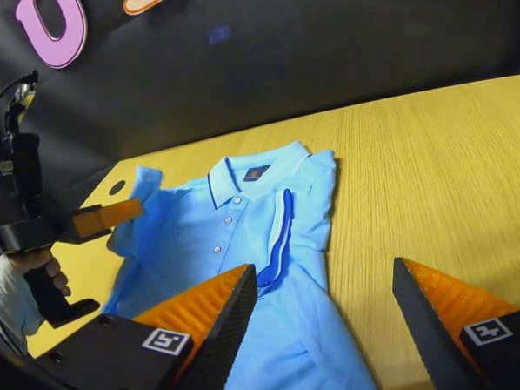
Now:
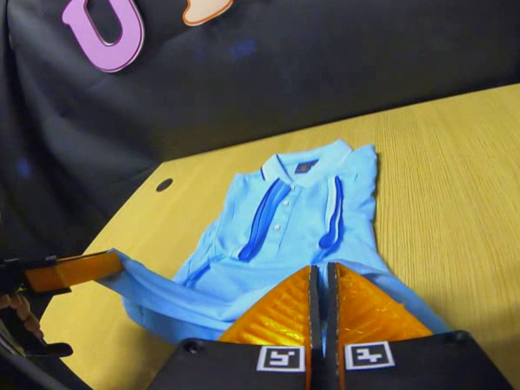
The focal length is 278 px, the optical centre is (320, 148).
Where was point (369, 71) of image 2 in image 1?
[331, 60]
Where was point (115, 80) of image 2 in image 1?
[63, 76]
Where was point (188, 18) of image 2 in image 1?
[128, 7]
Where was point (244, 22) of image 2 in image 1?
[190, 7]
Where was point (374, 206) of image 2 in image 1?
[328, 230]
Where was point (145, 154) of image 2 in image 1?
[99, 153]
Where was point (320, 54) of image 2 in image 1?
[275, 41]
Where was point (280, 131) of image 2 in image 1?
[239, 128]
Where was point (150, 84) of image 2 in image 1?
[95, 78]
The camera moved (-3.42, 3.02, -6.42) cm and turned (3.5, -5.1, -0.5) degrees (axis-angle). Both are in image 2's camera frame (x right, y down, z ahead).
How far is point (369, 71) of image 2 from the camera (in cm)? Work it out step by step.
Match in image 1: (331, 60)
Lens distortion: too large to triangulate
Depth ≈ 50.6 cm
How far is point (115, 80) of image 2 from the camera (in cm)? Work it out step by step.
Match in image 1: (63, 76)
Lens distortion: too large to triangulate
Depth ≈ 52.6 cm
